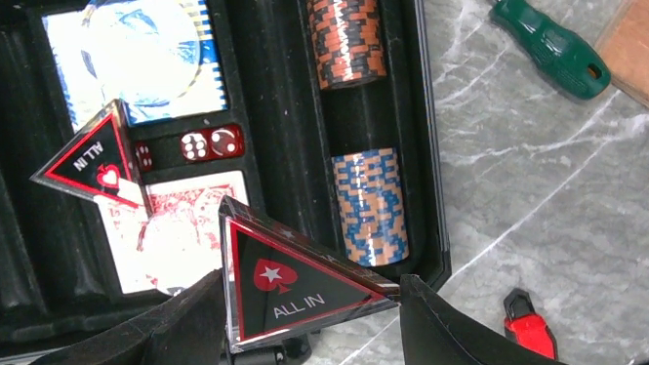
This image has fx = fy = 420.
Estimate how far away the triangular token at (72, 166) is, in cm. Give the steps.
True span ≈ 6.1 cm
Opposite edges: (31, 177), (131, 152)
Apparent span = √((131 - 31)² + (177 - 152)²) = 103 px
Distance = focal length · true span / apparent span = 420 · 6.1 / 103 = 24.9 cm
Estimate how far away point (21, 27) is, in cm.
23.9
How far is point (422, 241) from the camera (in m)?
0.26
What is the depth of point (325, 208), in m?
0.27
